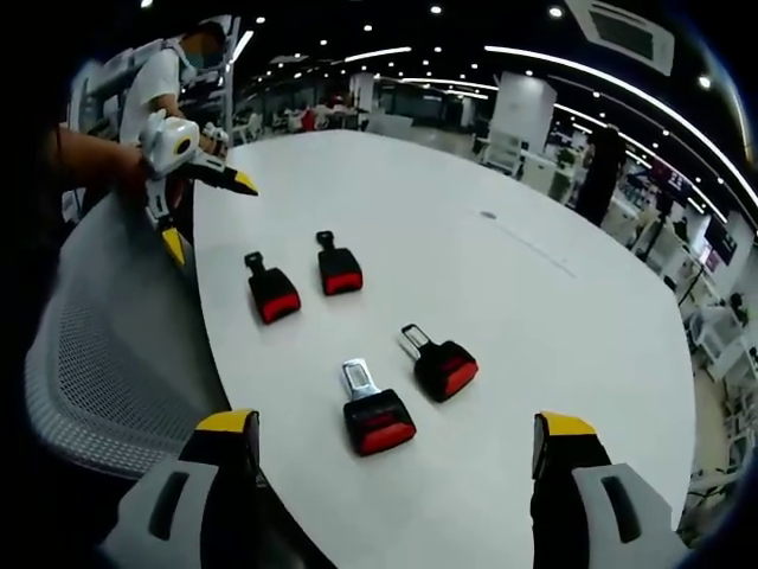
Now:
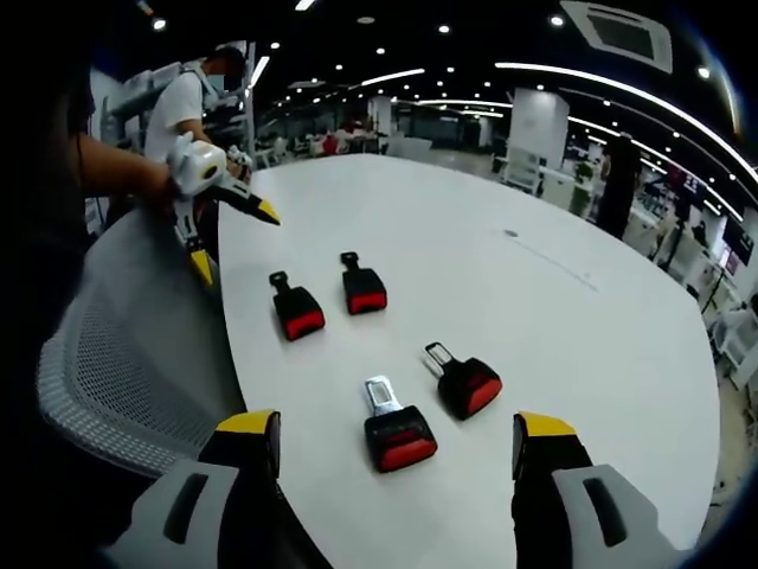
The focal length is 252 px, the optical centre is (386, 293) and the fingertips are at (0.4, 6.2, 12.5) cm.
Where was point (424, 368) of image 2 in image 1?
[401, 350]
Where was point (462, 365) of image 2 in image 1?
[438, 348]
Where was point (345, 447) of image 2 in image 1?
[325, 431]
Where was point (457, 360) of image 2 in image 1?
[434, 343]
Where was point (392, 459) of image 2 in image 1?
[372, 443]
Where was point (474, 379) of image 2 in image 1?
[450, 362]
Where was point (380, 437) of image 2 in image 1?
[359, 421]
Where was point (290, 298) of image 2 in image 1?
[266, 279]
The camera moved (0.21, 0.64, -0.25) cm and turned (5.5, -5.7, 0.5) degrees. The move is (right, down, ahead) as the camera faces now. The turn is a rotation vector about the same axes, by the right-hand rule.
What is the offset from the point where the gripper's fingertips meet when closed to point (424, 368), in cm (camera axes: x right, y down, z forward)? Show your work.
Same point in image 1: (401, 350)
Lens distortion: small
Corrected for the turn = (401, 350) rotated by (-5.5, 5.7, -0.5) degrees = (428, 377)
Disparity in y = 377 - 368 = 9 px, too small to triangulate
Depth ≈ 26.3 cm
Right of the camera ≈ 4.2 cm
Down from the camera ≈ 8.1 cm
Offset = (right, down, depth) - fingertips = (4.2, 8.1, 26.3) - (0.4, 6.2, 12.5) = (3.8, 1.9, 13.8) cm
Between the fingers? no
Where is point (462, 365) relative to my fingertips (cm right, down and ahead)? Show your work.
Same point in image 1: (438, 348)
Lens distortion: too large to triangulate
Depth ≈ 23.2 cm
Right of the camera ≈ 7.5 cm
Down from the camera ≈ 7.0 cm
Offset = (right, down, depth) - fingertips = (7.5, 7.0, 23.2) - (0.4, 6.2, 12.5) = (7.1, 0.8, 10.7) cm
Between the fingers? no
